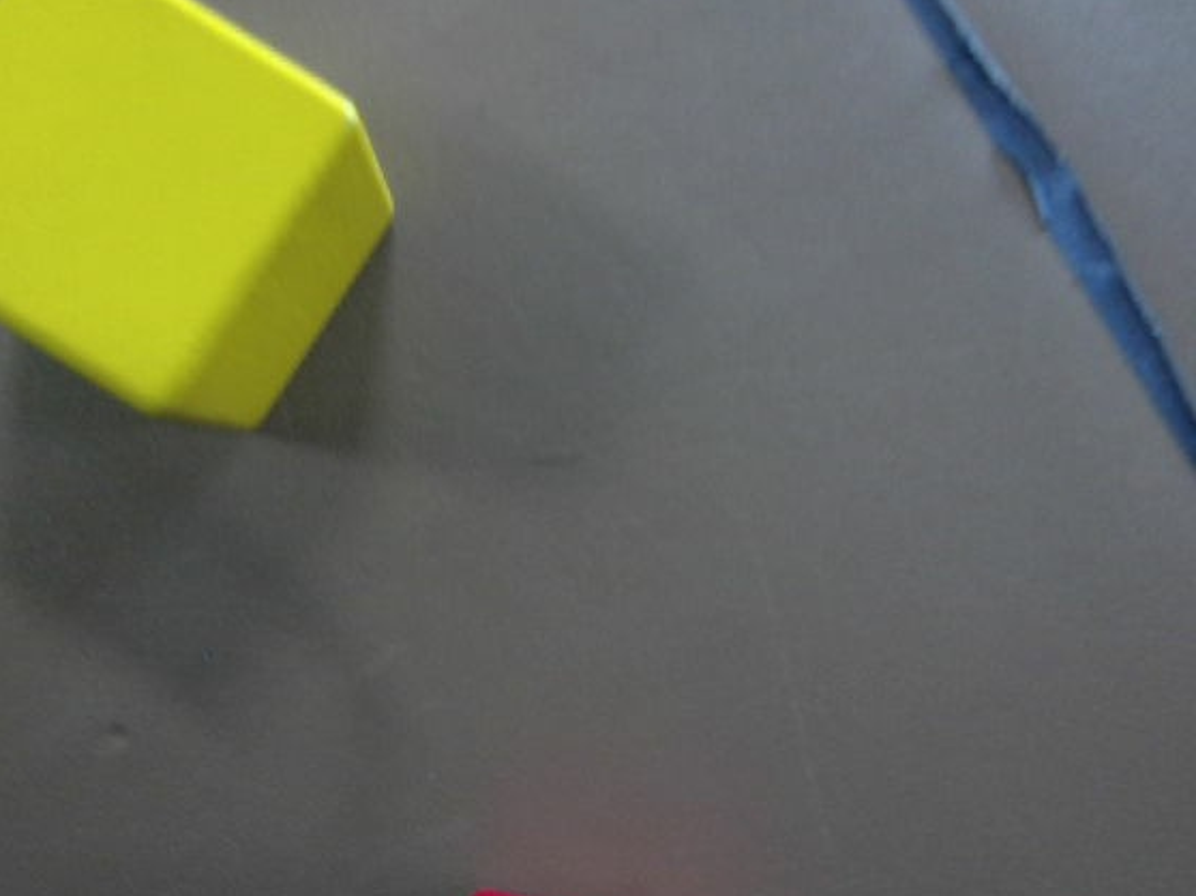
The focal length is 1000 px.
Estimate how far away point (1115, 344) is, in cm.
18.0
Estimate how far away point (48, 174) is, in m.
0.126
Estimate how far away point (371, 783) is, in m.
0.178
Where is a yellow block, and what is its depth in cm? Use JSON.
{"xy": [140, 187], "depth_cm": 12.6}
